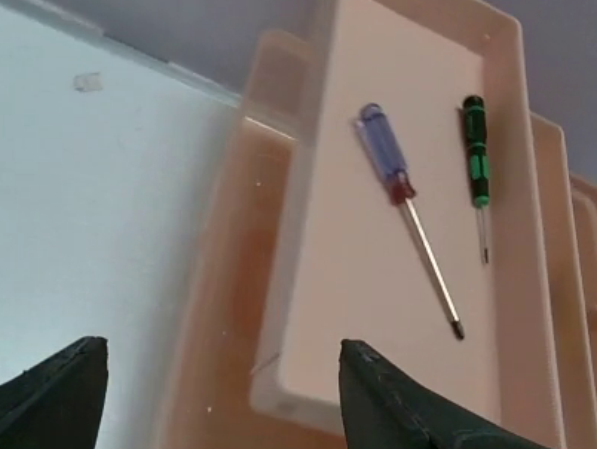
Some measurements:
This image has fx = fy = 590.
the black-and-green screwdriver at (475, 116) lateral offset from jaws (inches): 7.2 to the right
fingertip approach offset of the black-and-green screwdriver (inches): 11.9
